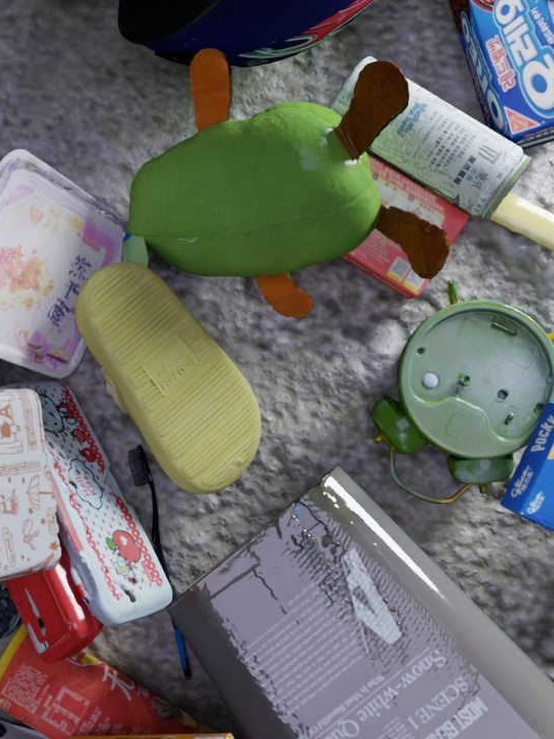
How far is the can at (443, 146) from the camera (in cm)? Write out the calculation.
Edge pixels: (343, 84), (510, 189)
Physical span across the view: about 14.9 cm
Apparent span = sqrt((510 - 343)^2 + (189 - 84)^2) = 197 px
Focal length: about 940 px
Depth = focal length * physical span / apparent span = 940 * 14.9 / 197 = 71.1 cm
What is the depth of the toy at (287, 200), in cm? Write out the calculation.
Edge pixels: (128, 241), (448, 241)
Physical span across the view: about 23.1 cm
Apparent span = 448 - 128 = 320 px
Depth = focal length * physical span / apparent span = 940 * 23.1 / 320 = 67.9 cm
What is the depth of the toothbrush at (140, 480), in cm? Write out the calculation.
Edge pixels: (131, 450), (191, 676)
Physical span across the view: about 18.5 cm
Apparent span = sqrt((191 - 131)^2 + (676 - 450)^2) = 234 px
Depth = focal length * physical span / apparent span = 940 * 18.5 / 234 = 74.3 cm
